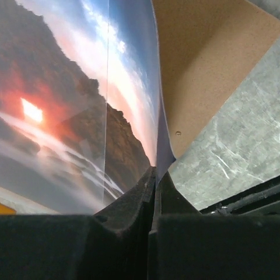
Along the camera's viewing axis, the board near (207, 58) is 6 inches out.
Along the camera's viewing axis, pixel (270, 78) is 6 inches out.
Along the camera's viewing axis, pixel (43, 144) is 12 inches out.
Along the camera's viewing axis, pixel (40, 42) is 8 inches out.
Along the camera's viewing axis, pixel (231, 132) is 8 inches out.
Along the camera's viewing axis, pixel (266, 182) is 9 inches out.
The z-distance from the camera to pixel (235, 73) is 6 inches.
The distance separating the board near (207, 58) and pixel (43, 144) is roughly 8 inches.
